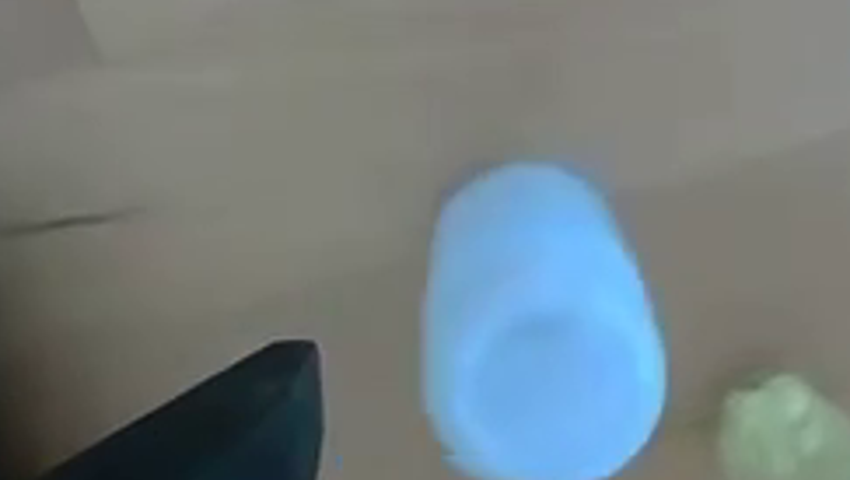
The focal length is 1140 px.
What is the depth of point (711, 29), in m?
0.200
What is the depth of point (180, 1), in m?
0.195
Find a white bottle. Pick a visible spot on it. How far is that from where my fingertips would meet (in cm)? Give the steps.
Where the fingertips would meet: at (626, 397), depth ~ 11.0 cm
White bottle: at (547, 348), depth ~ 14.6 cm
Forward = object depth - fingertip depth = 14.6 - 11.0 = 3.6 cm
Right of the fingertips ~ -0.7 cm
Down from the fingertips ~ 0.0 cm
Total distance = sqrt(forward**2 + right**2 + down**2) = sqrt(3.6**2 + (-0.7)**2 + 0.0**2) = 3.7 cm
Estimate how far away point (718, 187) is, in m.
0.207
